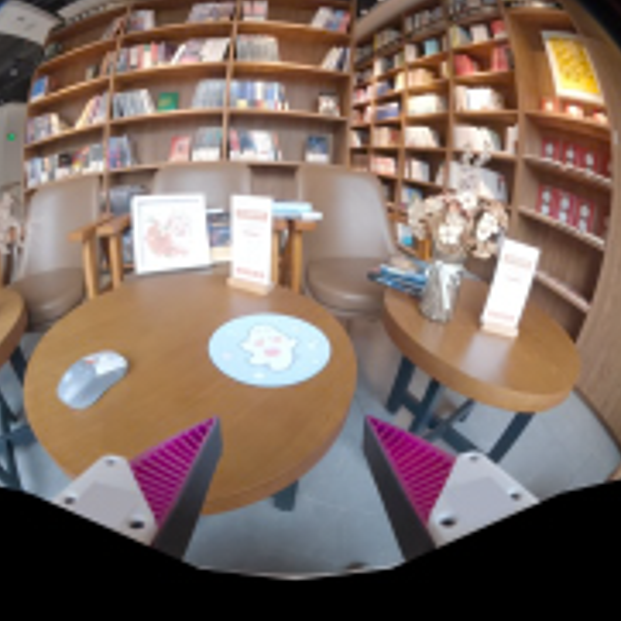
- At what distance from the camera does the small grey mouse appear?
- Around 32.8 centimeters
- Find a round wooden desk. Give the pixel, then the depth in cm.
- (186,389), 37.8 centimeters
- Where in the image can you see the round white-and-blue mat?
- (269,348)
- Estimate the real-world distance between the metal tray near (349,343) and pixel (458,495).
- Not visible
